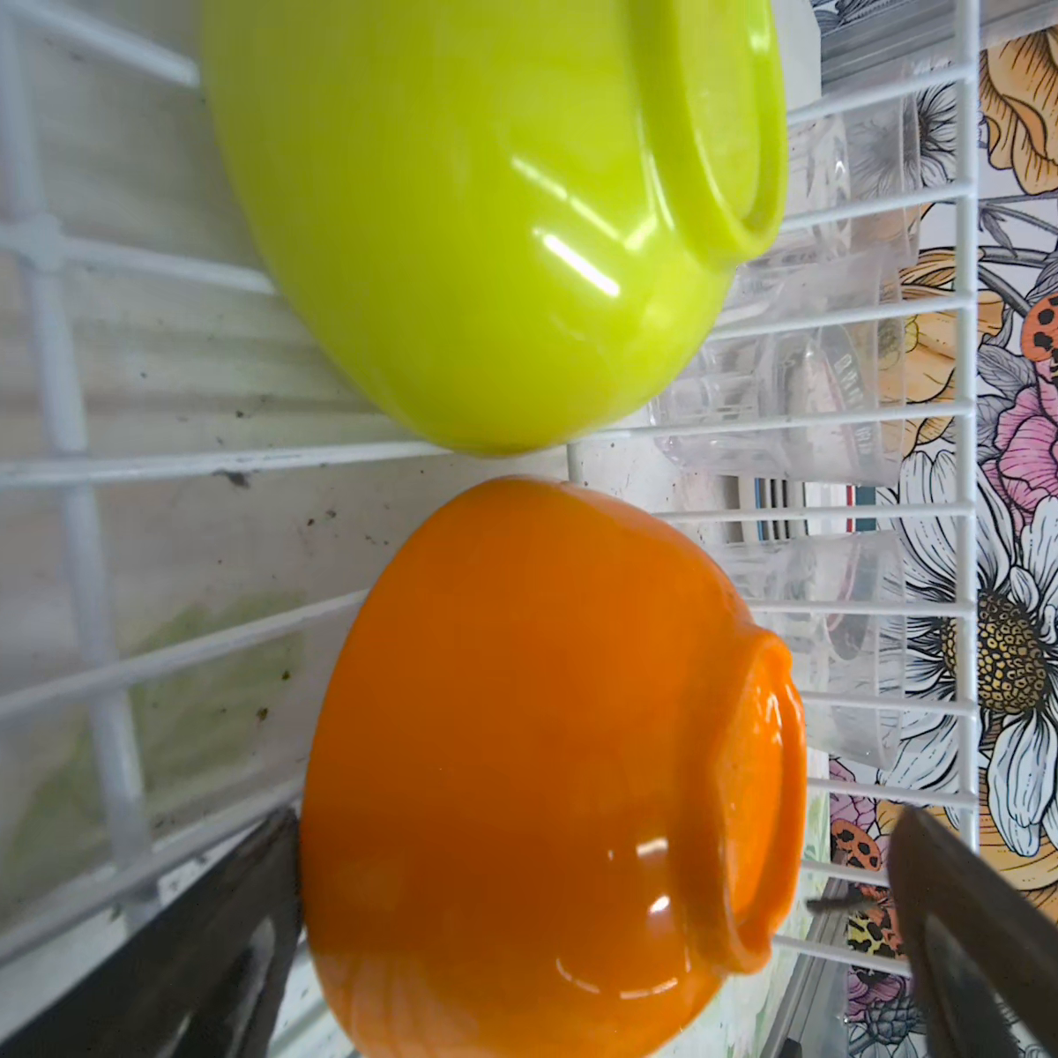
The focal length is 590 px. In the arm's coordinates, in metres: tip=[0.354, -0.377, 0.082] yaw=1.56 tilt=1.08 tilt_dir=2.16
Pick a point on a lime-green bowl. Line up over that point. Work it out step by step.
Lime-green bowl: pixel (509, 174)
Spot straight below the gripper: (597, 853)
Offset right in the image ≈ -0.024 m
Offset up in the image ≈ 0.091 m
Image right, in the arm's axes = (cos(yaw), sin(yaw)) = (cos(1.56), sin(1.56)) = (0.011, 1.000)
Image up, in the arm's axes = (-sin(yaw), cos(yaw)) = (-1.000, 0.011)
Move = offset right × image right + offset up × image up = -0.024 × (0.011, 1.000) + 0.091 × (-1.000, 0.011) = (-0.091, -0.023) m
New position = tip + move = (0.354, -0.377) + (-0.091, -0.023) = (0.263, -0.400) m
Length of the move = √((-0.091)² + (-0.023)²) = 0.094 m
Lined up before the move (within 0.02 m)? 0.094 ≥ 0.02, so no
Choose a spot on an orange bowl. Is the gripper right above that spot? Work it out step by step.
Orange bowl: pixel (555, 813)
Spot straight below the gripper: (597, 853)
Offset right in the image ≈ -0.012 m
Offset up in the image ≈ 0.010 m
Image right, in the arm's axes = (cos(yaw), sin(yaw)) = (cos(1.56), sin(1.56)) = (0.011, 1.000)
Image up, in the arm's axes = (-sin(yaw), cos(yaw)) = (-1.000, 0.011)
Move = offset right × image right + offset up × image up = -0.012 × (0.011, 1.000) + 0.010 × (-1.000, 0.011) = (-0.010, -0.012) m
New position = tip + move = (0.354, -0.377) + (-0.010, -0.012) = (0.344, -0.389) m
Length of the move = √((-0.010)² + (-0.012)²) = 0.016 m
Lined up (within 0.02 m)? 0.016 < 0.02, so yes
